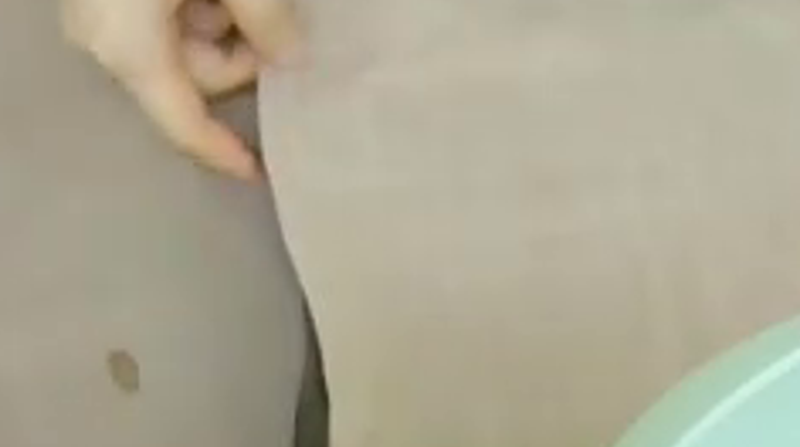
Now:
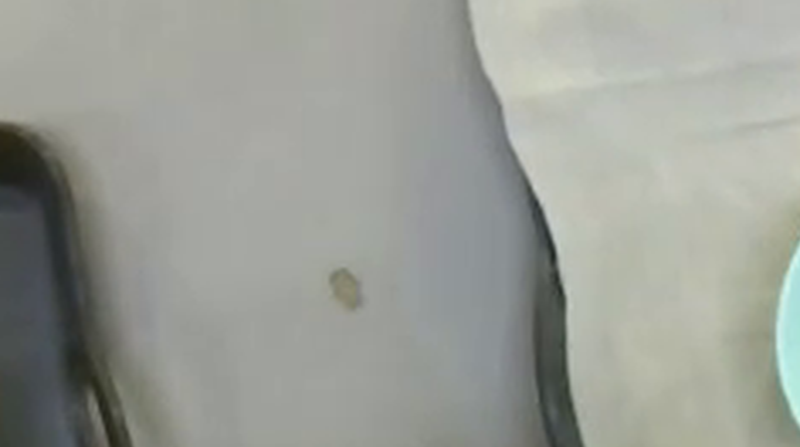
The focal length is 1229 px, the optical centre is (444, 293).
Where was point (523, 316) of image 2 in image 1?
[293, 413]
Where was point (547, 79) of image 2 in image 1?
[328, 174]
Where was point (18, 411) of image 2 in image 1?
out of view
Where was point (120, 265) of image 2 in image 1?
out of view
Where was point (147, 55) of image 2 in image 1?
out of view
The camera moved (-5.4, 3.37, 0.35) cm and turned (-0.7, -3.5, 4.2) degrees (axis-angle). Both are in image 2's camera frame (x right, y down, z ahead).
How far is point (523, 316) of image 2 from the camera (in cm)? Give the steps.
In image 1: (293, 413)
Lens distortion: small
With the camera's turn undone = (293, 413) rotated by (0.7, 3.5, -4.2) degrees = (377, 405)
Disparity in x = 377 - 523 = -146 px
Pixels from centre = 377 - 444 = -67 px
Depth = (focal length * move right - pixels from centre * move ahead) / disparity = (1229 * (-5.4) - (-67) * 0.35) / (-146) = (-6636.6 - (-23.45)) / (-146) = -6613.15 / (-146) = 45.3 cm
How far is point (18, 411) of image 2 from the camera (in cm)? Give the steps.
In image 1: out of view, so can't triangulate
Depth by eye ~ 44.2 cm
